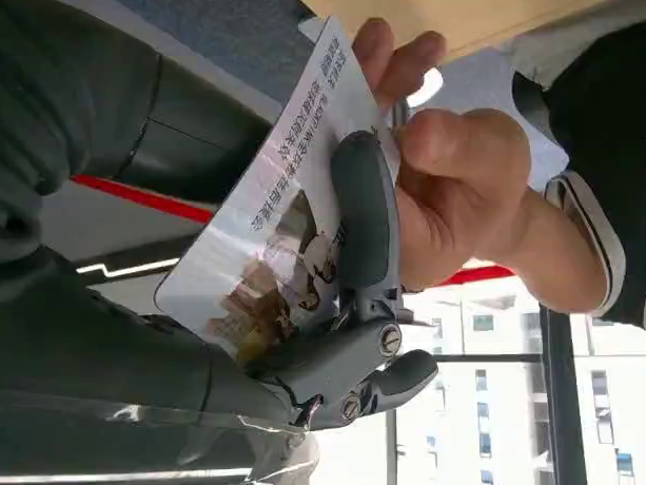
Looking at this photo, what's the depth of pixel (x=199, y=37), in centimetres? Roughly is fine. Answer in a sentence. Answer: The depth of pixel (x=199, y=37) is 179 centimetres.
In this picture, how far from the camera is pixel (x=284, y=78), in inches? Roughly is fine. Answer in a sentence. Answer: The estimated depth of pixel (x=284, y=78) from the camera is 80 inches.
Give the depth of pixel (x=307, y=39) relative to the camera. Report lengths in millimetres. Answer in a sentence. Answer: Pixel (x=307, y=39) is at a depth of 1778 millimetres.
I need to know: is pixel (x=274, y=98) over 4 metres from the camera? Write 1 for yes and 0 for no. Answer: 0
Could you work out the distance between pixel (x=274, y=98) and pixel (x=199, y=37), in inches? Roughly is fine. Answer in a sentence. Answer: The real-world distance between pixel (x=274, y=98) and pixel (x=199, y=37) is approximately 19 inches.
